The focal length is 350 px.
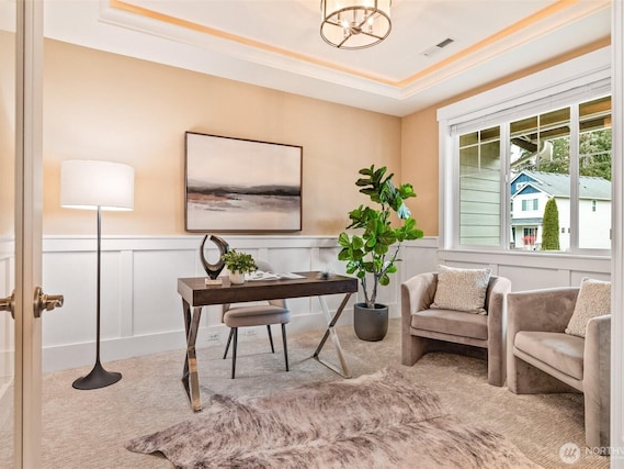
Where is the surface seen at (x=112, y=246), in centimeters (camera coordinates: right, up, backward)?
(-172, -10, -297)

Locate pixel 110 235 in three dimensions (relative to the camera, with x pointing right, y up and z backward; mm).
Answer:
(-1736, -9, -2958)

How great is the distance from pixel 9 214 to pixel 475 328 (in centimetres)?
273

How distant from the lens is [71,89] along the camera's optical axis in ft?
9.30

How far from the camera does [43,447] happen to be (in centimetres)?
176

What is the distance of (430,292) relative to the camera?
3.13m

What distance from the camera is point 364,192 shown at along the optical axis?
379cm

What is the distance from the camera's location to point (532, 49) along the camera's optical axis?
2.92m

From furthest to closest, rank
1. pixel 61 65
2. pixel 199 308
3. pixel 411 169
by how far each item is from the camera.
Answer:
1. pixel 411 169
2. pixel 61 65
3. pixel 199 308

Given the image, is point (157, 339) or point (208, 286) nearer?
point (208, 286)

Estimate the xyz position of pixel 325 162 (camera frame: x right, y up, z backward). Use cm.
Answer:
(16, 86, -411)

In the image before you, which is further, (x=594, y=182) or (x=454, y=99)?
(x=454, y=99)

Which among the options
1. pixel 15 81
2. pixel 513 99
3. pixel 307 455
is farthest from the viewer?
pixel 513 99

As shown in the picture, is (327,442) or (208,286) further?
(208,286)

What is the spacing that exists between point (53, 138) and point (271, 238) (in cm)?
206

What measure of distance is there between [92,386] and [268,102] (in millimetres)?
3010

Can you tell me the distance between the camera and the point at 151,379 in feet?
8.47

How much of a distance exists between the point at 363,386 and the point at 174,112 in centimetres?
289

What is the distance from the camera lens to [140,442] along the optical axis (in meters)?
1.80

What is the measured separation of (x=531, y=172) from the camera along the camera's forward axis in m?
3.38

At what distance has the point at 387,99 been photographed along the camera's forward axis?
13.2 feet

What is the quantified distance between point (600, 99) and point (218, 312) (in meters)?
3.85

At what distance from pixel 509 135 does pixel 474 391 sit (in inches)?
101
